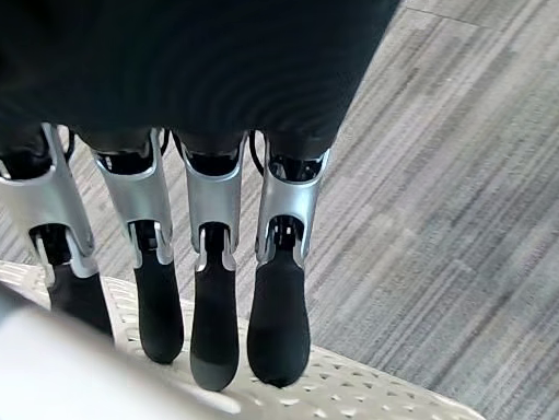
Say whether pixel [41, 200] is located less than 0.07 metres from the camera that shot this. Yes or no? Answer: No.
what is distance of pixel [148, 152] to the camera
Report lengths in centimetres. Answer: 10.5
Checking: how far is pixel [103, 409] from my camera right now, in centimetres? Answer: 7.0
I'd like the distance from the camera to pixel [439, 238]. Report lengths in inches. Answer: 23.4
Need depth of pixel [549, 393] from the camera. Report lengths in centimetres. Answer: 48.1
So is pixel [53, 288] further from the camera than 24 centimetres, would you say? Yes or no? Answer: No.
